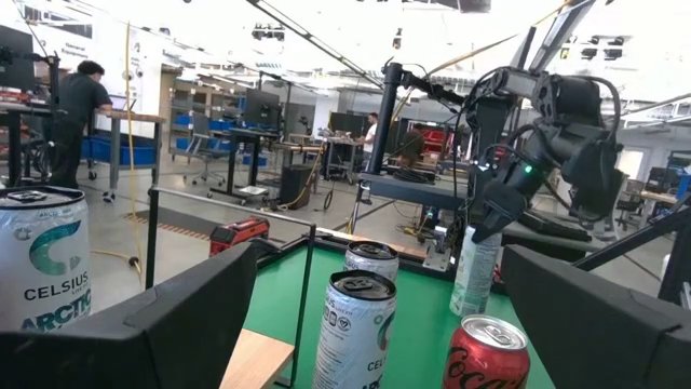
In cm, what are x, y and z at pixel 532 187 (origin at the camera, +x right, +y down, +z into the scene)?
(27.4, -1.6, 51.7)

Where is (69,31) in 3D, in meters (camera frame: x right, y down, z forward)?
(-3.329, -1.987, 4.135)

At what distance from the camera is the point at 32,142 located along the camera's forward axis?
2.971 metres

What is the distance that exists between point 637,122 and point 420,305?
5.400m

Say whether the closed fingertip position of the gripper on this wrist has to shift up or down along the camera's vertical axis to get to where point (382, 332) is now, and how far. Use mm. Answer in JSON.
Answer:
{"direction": "down", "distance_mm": 81}

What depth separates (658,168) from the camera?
14.417 feet

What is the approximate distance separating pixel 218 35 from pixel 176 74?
32.86 inches

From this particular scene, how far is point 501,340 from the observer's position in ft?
0.929

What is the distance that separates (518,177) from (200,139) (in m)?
5.336

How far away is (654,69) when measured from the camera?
4216 mm

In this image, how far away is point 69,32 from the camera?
4135 mm

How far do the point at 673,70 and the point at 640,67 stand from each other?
323 mm

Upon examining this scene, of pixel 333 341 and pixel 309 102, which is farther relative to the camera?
pixel 309 102

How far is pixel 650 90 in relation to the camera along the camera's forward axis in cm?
430.0

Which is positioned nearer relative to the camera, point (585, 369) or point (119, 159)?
point (585, 369)

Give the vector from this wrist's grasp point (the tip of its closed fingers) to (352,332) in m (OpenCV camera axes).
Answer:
(-0.007, 0.079, 0.146)

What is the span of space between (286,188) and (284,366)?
4428mm

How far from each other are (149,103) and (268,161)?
179.7 cm

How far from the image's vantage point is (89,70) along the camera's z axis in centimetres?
337.8

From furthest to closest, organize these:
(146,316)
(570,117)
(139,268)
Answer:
(139,268)
(570,117)
(146,316)

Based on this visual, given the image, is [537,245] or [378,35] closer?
[537,245]

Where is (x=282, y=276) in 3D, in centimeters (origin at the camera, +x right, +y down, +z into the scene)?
(-12.1, 14.2, 64.2)

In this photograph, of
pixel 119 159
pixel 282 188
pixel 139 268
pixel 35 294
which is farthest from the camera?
pixel 282 188

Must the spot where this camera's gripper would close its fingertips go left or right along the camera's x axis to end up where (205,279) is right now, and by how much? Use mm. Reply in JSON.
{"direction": "left", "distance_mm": 42}

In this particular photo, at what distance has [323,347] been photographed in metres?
0.270

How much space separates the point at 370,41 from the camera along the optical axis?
4766 mm

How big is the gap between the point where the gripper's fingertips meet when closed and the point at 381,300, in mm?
159
